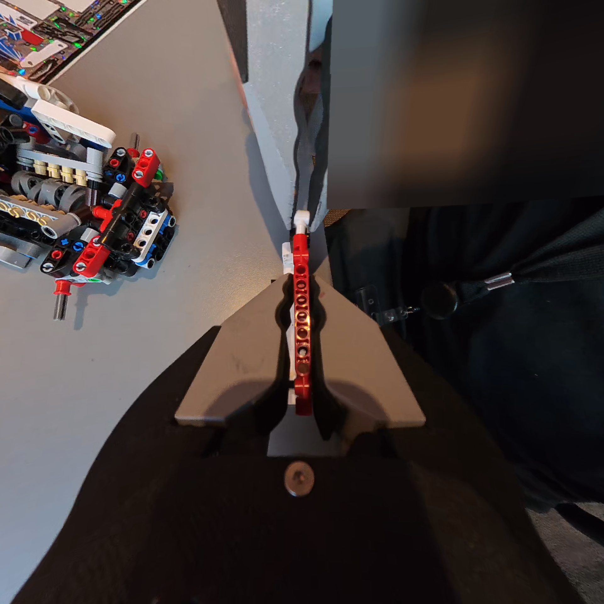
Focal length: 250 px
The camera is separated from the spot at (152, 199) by 15.6 centimetres.
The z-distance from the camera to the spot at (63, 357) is 15.1 centimetres.
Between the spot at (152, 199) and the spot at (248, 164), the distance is 7.9 centimetres.
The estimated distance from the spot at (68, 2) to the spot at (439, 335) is 43.4 centimetres.
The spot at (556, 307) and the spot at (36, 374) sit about 31.3 centimetres from each other.
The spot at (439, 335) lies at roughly 22.5 centimetres from the camera.
